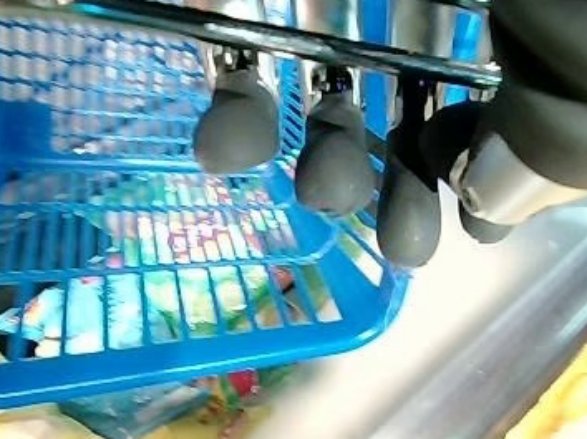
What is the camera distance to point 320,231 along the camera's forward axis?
1.238 ft

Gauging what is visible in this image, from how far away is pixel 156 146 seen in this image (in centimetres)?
43.6

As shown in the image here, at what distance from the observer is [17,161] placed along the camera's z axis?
396mm

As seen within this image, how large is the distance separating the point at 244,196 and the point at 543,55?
359 millimetres

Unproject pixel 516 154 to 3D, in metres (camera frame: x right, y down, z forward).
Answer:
(0.038, -0.011, 0.085)

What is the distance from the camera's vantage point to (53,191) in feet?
1.29

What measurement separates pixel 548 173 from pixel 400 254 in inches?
1.89

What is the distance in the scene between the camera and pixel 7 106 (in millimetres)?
387

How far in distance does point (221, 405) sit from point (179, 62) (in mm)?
379

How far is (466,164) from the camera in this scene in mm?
99

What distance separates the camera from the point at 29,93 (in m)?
0.39

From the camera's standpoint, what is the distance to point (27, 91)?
38.9 cm

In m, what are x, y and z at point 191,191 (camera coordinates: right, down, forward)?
(-0.080, -0.023, 0.422)

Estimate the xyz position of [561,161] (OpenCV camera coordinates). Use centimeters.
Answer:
(4.2, -0.9, 7.8)

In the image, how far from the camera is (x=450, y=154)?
0.359 feet
